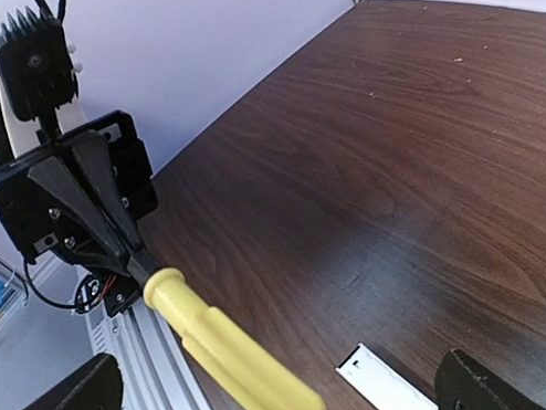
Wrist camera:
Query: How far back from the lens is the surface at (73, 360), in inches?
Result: 18.3
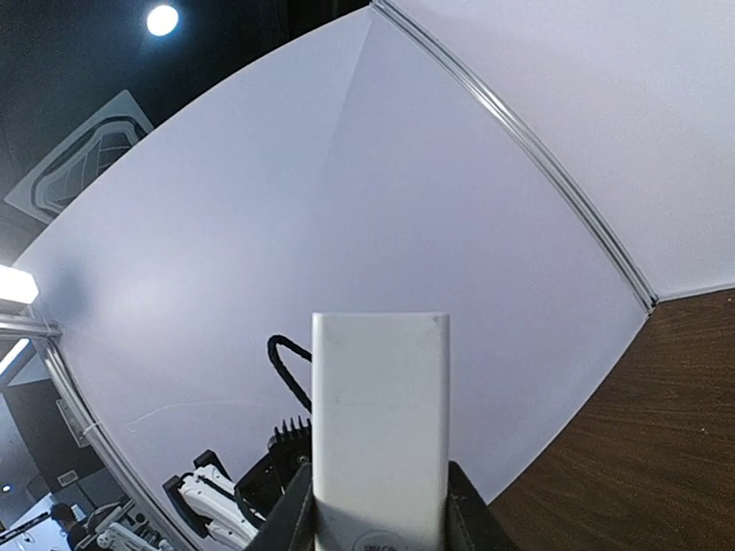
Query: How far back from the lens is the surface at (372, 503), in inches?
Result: 2.8
